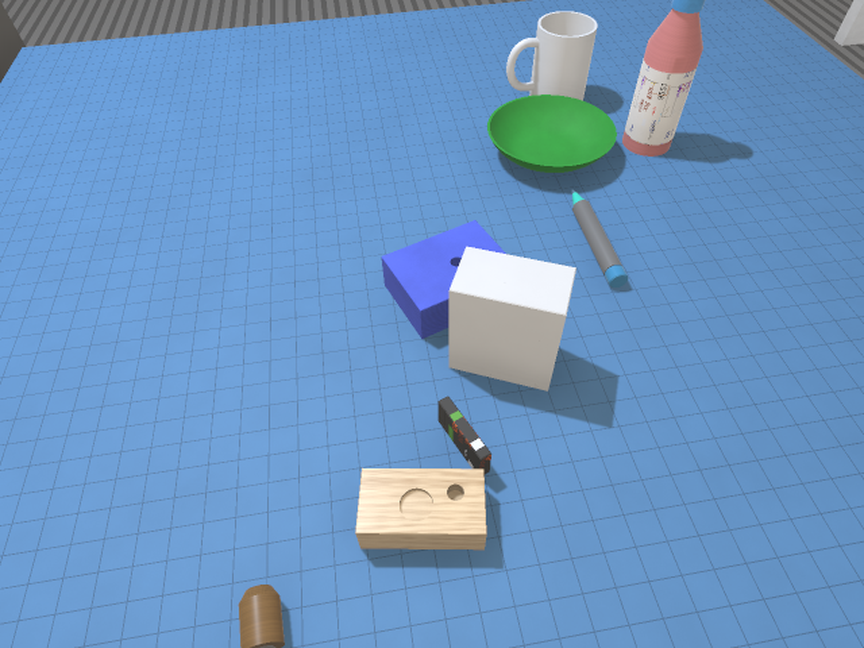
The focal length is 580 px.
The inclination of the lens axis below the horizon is 51 deg.
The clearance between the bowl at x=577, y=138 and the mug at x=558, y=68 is 0.6 inches.
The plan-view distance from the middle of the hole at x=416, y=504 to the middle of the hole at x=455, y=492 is 1.1 inches.
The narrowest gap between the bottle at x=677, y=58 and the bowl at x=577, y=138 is 0.8 inches.
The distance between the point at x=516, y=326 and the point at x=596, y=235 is 7.7 inches.
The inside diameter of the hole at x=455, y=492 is 0.5 inches.
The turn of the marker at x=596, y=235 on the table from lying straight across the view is 81 deg.
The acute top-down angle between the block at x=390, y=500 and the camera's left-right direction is 1 deg.
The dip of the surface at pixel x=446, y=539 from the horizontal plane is 88 deg.
